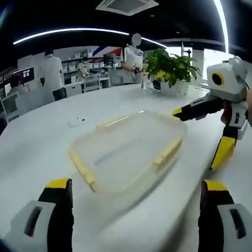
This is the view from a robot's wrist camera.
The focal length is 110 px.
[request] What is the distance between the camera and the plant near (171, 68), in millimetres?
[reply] 551 millimetres
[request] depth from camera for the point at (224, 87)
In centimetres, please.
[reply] 12.5 centimetres
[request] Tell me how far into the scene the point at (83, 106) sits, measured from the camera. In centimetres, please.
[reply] 54.6 centimetres
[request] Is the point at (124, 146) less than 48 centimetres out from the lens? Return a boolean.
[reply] True
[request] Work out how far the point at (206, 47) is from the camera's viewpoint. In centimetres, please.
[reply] 300.2 centimetres
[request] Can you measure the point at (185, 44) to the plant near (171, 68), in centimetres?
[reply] 541.1 centimetres
